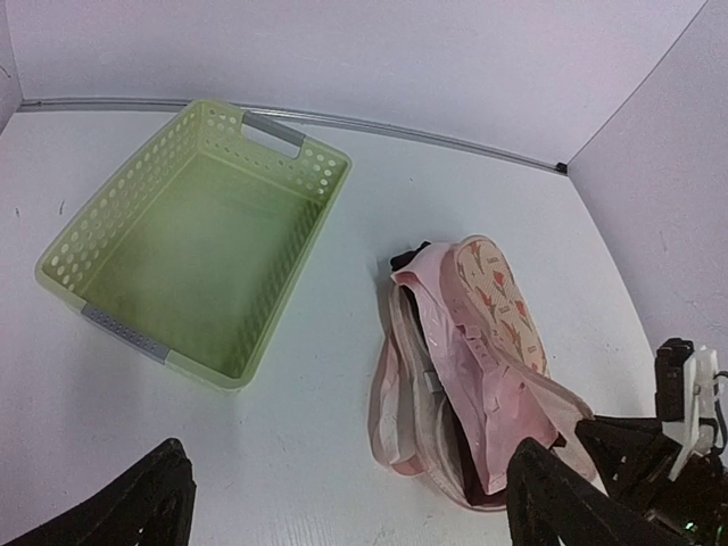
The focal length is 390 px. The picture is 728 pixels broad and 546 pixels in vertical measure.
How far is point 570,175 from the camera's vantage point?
85.5 centimetres

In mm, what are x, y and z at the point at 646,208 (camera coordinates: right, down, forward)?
(615, -123, 655)

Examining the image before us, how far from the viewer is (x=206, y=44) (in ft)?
1.55

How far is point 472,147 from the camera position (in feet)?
2.42

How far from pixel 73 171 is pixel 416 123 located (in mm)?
573

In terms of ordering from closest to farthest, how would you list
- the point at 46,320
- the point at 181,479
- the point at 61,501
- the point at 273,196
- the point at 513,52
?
1. the point at 181,479
2. the point at 61,501
3. the point at 46,320
4. the point at 273,196
5. the point at 513,52

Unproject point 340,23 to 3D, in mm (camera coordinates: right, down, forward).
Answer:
(-20, -352, 487)

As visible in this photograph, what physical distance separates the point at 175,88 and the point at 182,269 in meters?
0.33

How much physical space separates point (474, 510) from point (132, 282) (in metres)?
0.40

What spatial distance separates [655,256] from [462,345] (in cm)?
58.3

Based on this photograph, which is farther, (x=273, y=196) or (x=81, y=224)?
(x=273, y=196)

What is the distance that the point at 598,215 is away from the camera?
2.523 feet

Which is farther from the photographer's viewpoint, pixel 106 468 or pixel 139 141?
pixel 139 141

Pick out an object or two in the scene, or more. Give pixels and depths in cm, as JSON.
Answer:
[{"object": "basket", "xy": [211, 250], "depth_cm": 40.5}]

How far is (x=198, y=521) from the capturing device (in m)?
0.26

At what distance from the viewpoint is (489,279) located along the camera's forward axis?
0.43m

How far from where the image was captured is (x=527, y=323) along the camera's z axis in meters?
0.42

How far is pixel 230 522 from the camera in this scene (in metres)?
0.27
